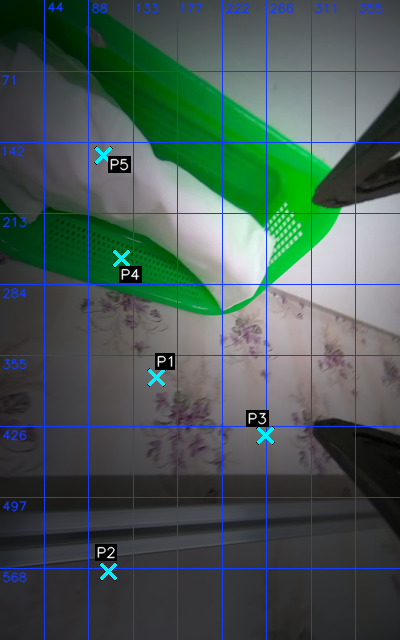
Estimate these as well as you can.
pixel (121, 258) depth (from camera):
0.349 m
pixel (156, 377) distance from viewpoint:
0.321 m
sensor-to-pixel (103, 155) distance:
0.210 m
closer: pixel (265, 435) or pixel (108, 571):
pixel (108, 571)
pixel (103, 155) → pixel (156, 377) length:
0.263 m
